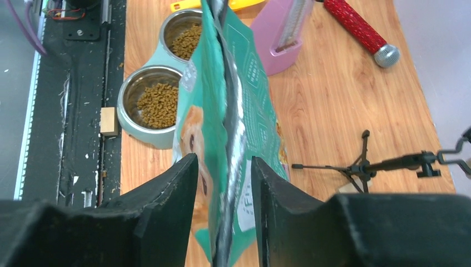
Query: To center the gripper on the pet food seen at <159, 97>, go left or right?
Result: Left.
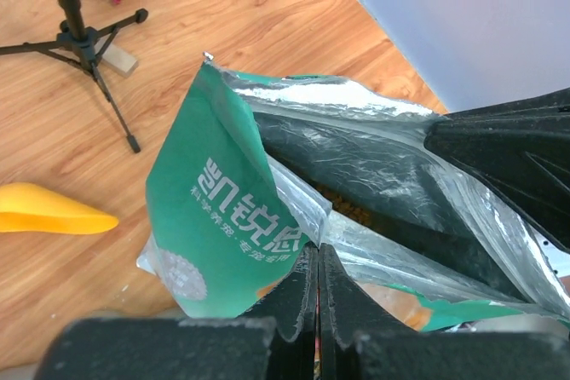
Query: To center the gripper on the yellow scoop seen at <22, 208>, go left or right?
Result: Left.
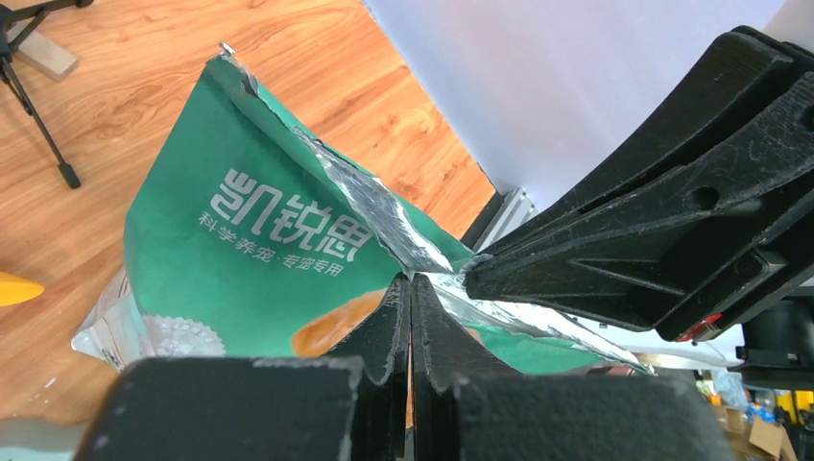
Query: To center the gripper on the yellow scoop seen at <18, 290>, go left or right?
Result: Left.
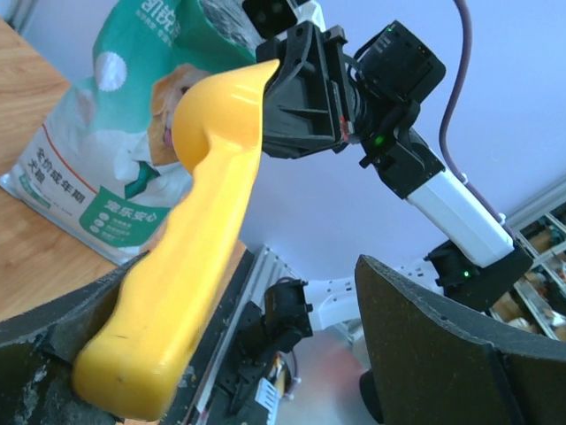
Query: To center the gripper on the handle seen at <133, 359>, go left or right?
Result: Left.
